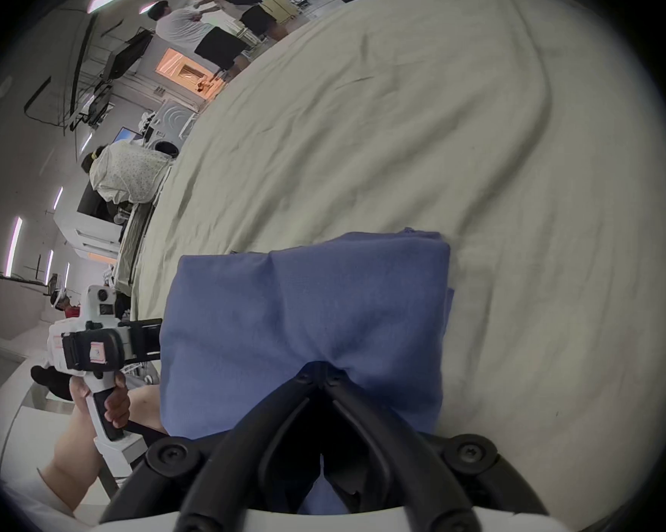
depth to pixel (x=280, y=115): 231 mm
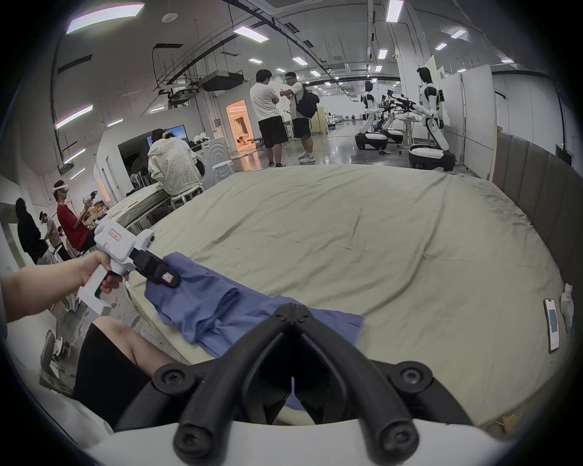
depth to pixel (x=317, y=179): 848 mm
